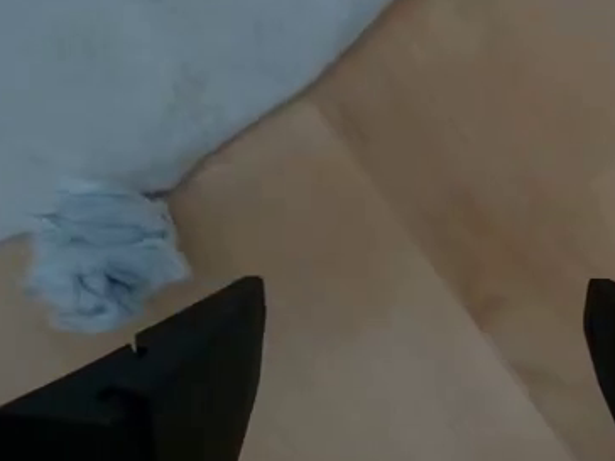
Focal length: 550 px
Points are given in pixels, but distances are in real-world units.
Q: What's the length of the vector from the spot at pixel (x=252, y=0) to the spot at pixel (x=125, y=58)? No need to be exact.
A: 3cm.
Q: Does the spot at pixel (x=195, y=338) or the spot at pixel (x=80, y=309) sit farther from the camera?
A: The spot at pixel (x=80, y=309).
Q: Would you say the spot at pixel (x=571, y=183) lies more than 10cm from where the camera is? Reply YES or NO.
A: YES.
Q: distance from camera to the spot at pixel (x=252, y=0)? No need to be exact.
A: 13cm.
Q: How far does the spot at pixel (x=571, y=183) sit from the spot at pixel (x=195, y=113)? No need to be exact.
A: 9cm.
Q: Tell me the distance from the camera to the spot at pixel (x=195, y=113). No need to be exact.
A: 13cm.
